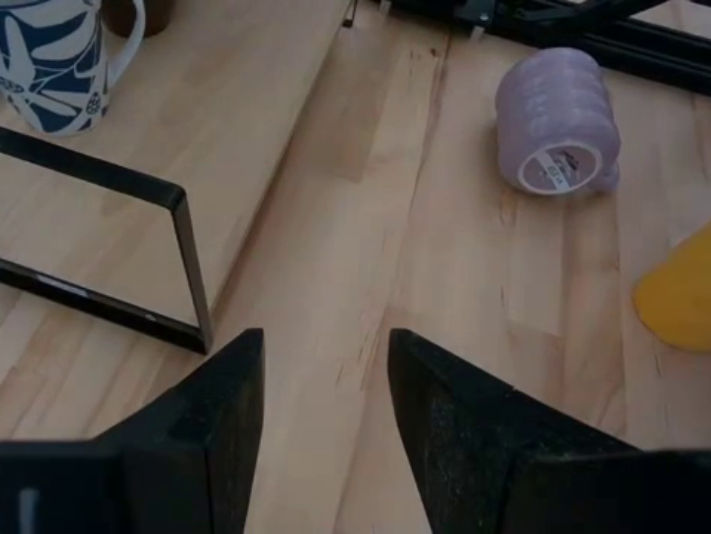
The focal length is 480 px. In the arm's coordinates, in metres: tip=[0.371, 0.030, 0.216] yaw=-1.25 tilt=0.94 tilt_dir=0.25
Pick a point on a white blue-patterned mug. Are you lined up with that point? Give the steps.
White blue-patterned mug: at (36, 37)
Spot straight below the gripper: (273, 501)
Offset right in the image ≈ -0.154 m
Offset up in the image ≈ 0.221 m
Image right, in the arm's axes = (cos(yaw), sin(yaw)) = (cos(-1.25), sin(-1.25)) = (0.315, -0.949)
Image up, in the arm's axes = (-sin(yaw), cos(yaw)) = (0.949, 0.315)
Move = offset right · image right + offset up · image up = -0.154 · (0.315, -0.949) + 0.221 · (0.949, 0.315) = (0.161, 0.216) m
New position = tip + move = (0.371, 0.030) + (0.161, 0.216) = (0.532, 0.246) m
Length of the move = √(0.161² + 0.216²) = 0.269 m
Lined up (within 0.02 m)? 0.269 ≥ 0.02, so no
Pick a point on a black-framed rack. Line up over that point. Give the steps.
Black-framed rack: at (77, 165)
Spot straight below the gripper: (273, 501)
Offset right in the image ≈ -0.087 m
Offset up in the image ≈ 0.086 m
Image right, in the arm's axes = (cos(yaw), sin(yaw)) = (cos(-1.25), sin(-1.25)) = (0.315, -0.949)
Image up, in the arm's axes = (-sin(yaw), cos(yaw)) = (0.949, 0.315)
Move = offset right · image right + offset up · image up = -0.087 · (0.315, -0.949) + 0.086 · (0.949, 0.315) = (0.054, 0.110) m
New position = tip + move = (0.371, 0.030) + (0.054, 0.110) = (0.425, 0.140) m
Length of the move = √(0.054² + 0.110²) = 0.123 m
Already lined up (within 0.02 m)? 0.123 ≥ 0.02, so no
